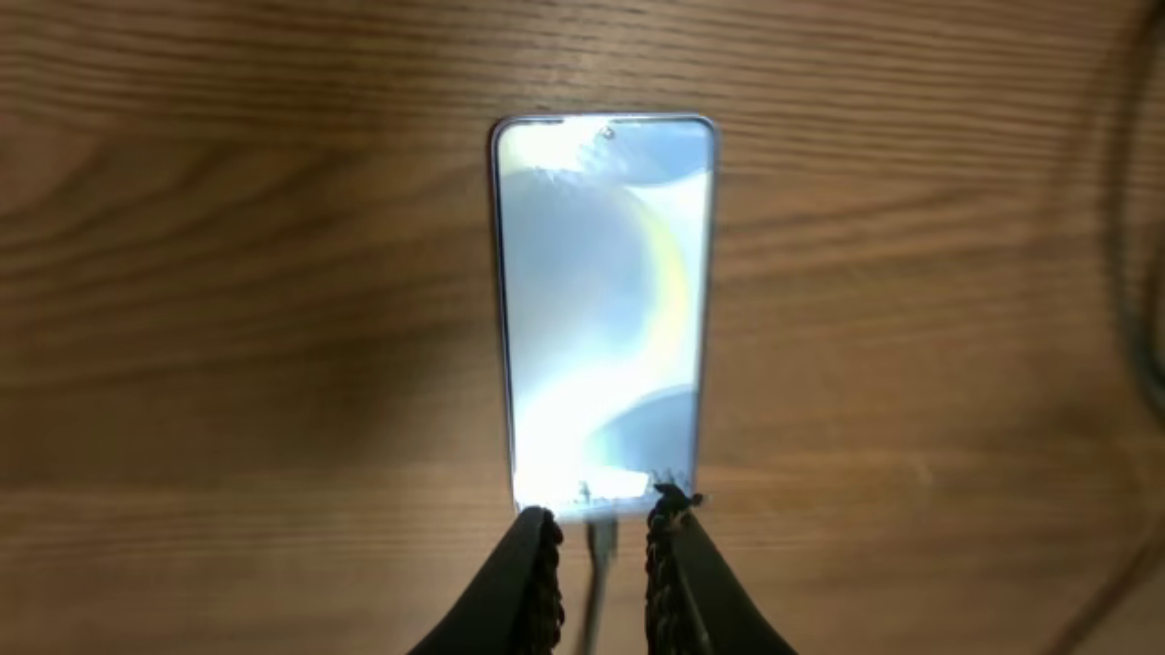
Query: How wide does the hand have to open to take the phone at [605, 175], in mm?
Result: 74 mm
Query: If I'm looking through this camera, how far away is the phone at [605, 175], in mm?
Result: 195 mm
